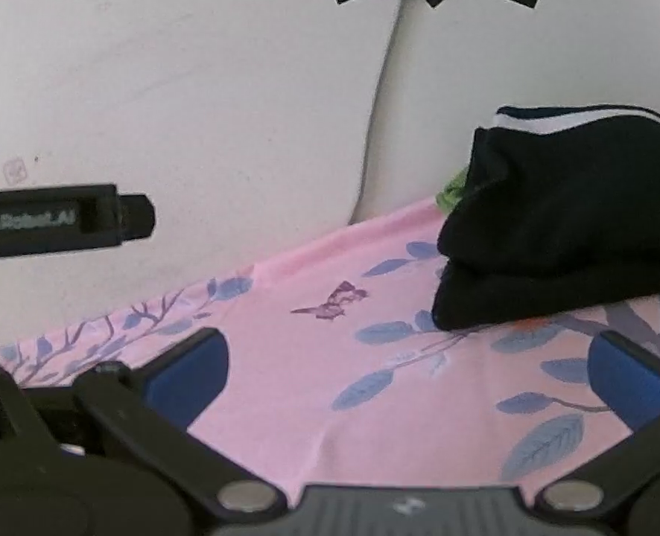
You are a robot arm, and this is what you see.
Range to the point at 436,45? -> Roughly 19.0 in from the viewpoint.
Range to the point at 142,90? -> Roughly 20.3 in from the viewpoint.
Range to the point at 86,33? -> Roughly 19.4 in from the viewpoint.
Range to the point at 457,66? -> Roughly 19.3 in from the viewpoint.
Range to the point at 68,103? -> Roughly 20.6 in from the viewpoint.
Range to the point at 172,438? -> Roughly 2.9 in from the viewpoint.
